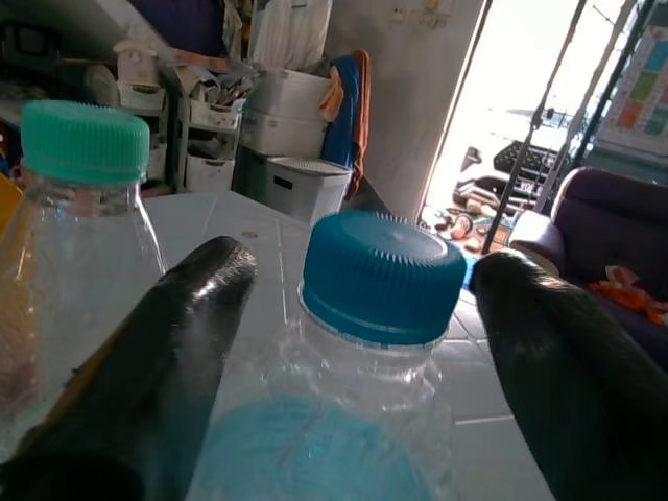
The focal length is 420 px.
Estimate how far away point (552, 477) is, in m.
0.069
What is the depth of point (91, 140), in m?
0.113
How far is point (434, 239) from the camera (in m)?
0.092
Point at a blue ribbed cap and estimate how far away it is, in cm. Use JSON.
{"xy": [383, 281], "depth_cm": 7.6}
